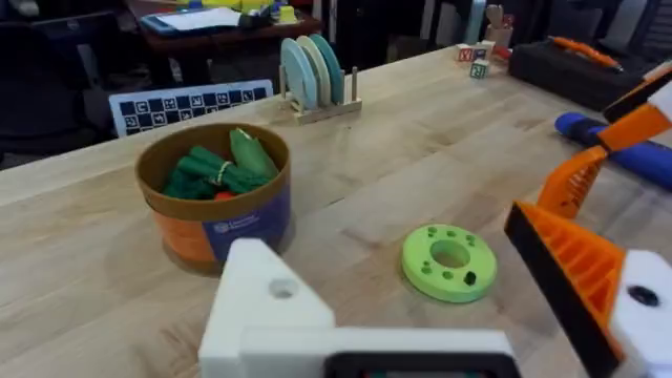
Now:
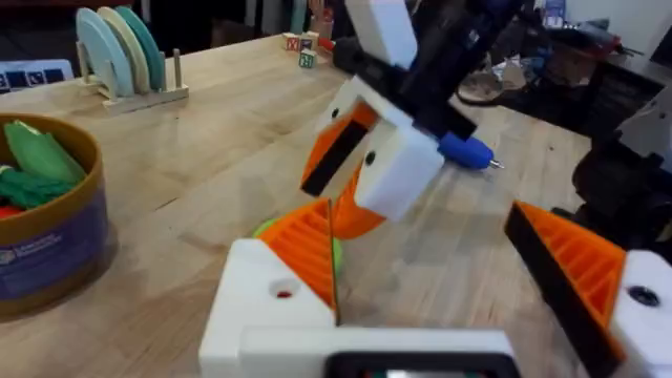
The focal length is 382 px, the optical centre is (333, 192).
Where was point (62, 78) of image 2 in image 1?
[265, 95]
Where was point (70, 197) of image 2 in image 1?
[267, 188]
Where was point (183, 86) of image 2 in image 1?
[357, 99]
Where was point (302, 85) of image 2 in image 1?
[471, 96]
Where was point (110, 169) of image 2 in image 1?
[295, 169]
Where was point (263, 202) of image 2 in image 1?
[419, 208]
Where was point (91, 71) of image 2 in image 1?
[288, 89]
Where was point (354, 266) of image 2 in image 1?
[510, 284]
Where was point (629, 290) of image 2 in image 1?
on the gripper
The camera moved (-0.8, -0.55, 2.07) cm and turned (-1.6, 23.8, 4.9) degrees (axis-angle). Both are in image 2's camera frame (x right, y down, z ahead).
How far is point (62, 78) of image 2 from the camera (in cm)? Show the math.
Same point in image 1: (265, 95)
Lens distortion: small
Corrected for the turn = (265, 95) rotated by (1.6, -23.8, -4.9) degrees = (64, 79)
Parallax in x = 64 - 62 = 2 px, too small to triangulate
Estimated depth ≈ 133.8 cm
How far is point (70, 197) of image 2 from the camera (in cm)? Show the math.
Same point in image 1: (267, 188)
Lens distortion: small
Corrected for the turn = (267, 188) rotated by (1.6, -23.8, -4.9) degrees = (79, 190)
Parallax in x = 79 - 70 = 9 px, too small to triangulate
Estimated depth ≈ 24.9 cm
